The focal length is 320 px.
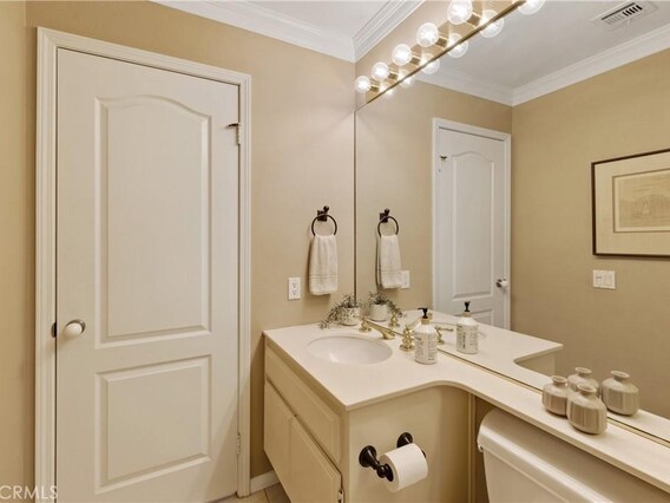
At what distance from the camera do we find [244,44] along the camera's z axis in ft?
5.47

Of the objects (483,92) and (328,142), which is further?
(328,142)

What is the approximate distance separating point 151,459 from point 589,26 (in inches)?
90.2

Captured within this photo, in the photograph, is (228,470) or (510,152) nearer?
(510,152)

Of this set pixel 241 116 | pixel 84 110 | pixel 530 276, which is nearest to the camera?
pixel 530 276

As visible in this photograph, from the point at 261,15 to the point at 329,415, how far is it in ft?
6.19

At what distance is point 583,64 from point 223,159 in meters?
1.42

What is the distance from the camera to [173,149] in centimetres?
150

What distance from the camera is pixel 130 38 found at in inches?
56.5

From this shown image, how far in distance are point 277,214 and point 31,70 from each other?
1.13 meters

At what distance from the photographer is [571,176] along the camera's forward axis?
965mm

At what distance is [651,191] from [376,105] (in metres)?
1.36

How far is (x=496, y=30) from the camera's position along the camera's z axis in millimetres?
1208

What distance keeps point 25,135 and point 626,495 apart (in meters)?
2.16

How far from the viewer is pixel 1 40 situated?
105cm

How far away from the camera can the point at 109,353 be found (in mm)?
1410

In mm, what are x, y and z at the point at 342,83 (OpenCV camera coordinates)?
(44, -1014, 1959)

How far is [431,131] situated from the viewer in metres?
1.50

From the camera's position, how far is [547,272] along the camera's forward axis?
1053mm

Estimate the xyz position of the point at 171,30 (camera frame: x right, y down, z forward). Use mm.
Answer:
(-768, -1039, 1513)

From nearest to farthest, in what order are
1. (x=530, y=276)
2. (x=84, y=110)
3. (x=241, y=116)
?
(x=530, y=276), (x=84, y=110), (x=241, y=116)

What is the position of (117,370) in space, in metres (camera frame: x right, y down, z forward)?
(-0.97, 0.53, 1.43)

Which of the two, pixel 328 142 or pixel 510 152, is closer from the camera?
pixel 510 152
